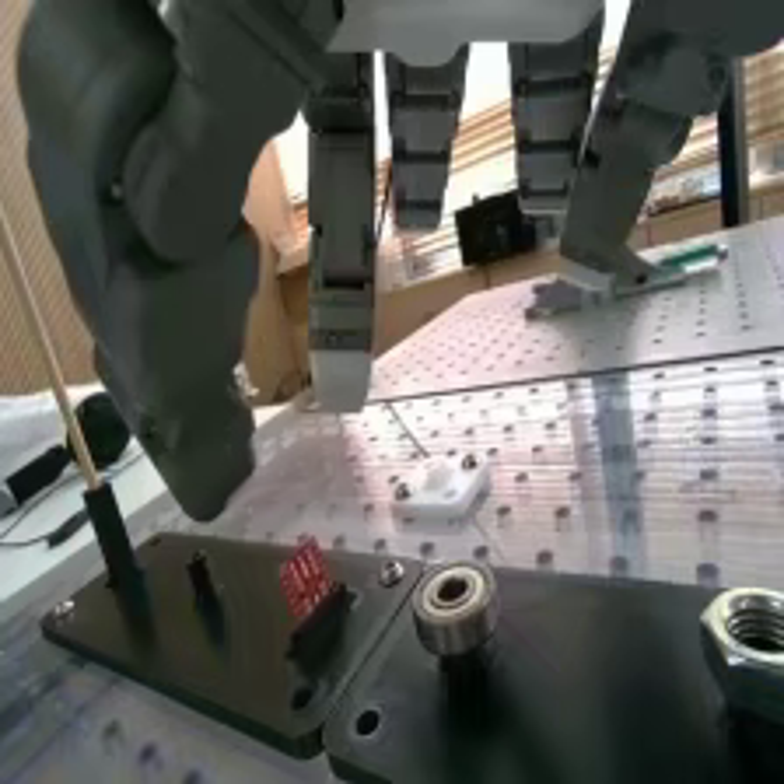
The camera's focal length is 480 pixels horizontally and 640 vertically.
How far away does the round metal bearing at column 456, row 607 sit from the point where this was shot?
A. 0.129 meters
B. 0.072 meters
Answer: A
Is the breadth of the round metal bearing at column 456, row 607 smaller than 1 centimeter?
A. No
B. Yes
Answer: A
